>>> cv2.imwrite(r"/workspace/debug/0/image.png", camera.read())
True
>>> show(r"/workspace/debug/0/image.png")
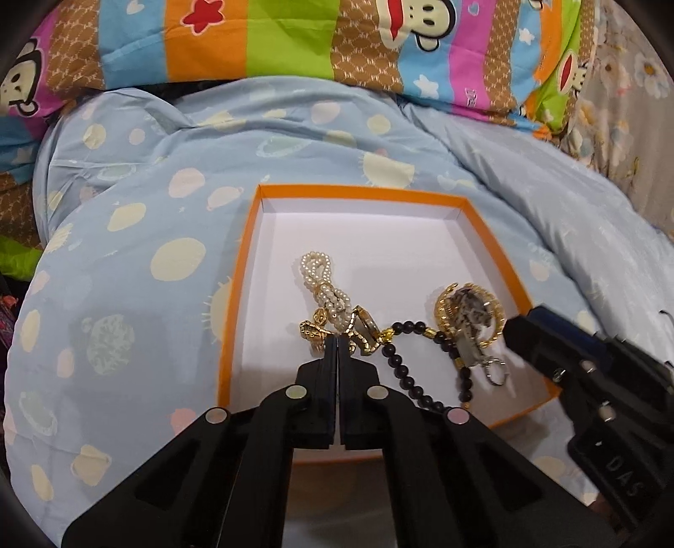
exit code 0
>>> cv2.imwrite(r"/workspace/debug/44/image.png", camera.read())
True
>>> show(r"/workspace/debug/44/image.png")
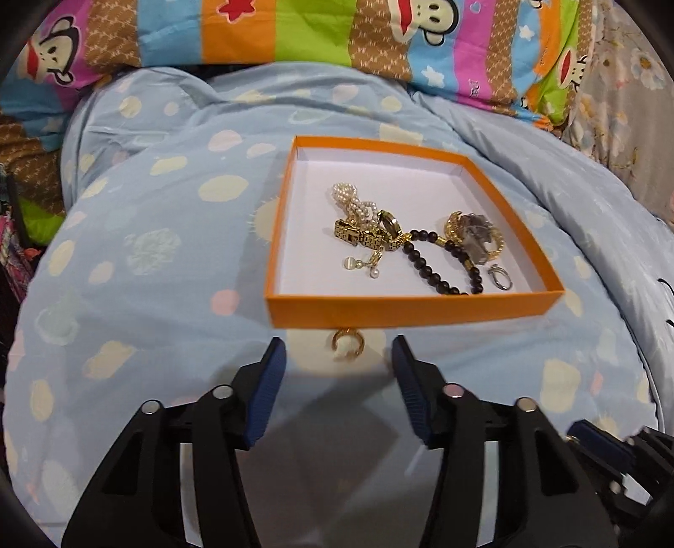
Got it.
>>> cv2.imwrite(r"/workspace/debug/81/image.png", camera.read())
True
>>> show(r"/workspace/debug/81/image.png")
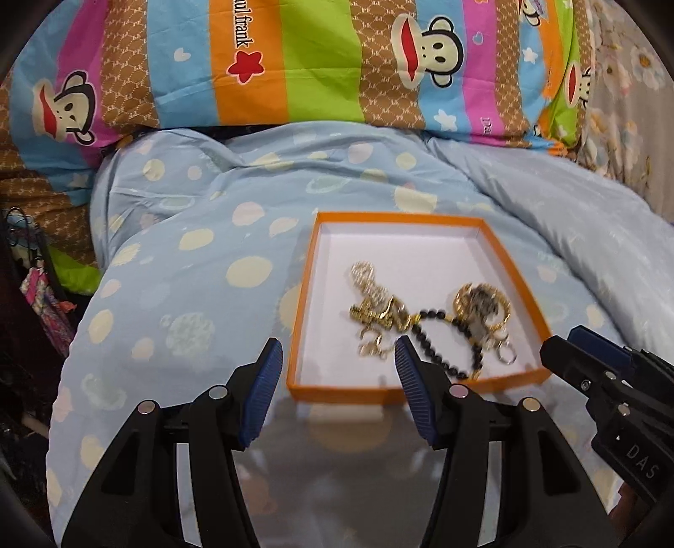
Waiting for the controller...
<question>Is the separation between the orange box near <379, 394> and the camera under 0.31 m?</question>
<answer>Yes.</answer>
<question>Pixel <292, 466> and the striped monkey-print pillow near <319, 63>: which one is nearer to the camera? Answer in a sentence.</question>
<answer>It's pixel <292, 466>.</answer>
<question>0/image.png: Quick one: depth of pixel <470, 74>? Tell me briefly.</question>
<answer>Estimated at 0.418 m.</answer>
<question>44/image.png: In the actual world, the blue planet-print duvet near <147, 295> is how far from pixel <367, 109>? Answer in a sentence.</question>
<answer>I'd say 0.369 m.</answer>
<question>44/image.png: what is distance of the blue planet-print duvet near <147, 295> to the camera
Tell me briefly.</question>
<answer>Around 0.141 m.</answer>
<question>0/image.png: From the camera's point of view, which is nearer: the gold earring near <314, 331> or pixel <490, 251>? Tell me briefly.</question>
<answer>The gold earring near <314, 331>, it seems.</answer>
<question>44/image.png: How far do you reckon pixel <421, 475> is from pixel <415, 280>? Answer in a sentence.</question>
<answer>They're about 0.122 m apart.</answer>
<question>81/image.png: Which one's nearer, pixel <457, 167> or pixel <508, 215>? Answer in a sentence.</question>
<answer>Pixel <508, 215> is closer to the camera.</answer>
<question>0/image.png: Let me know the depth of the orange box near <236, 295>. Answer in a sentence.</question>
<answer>It's about 0.144 m away.</answer>
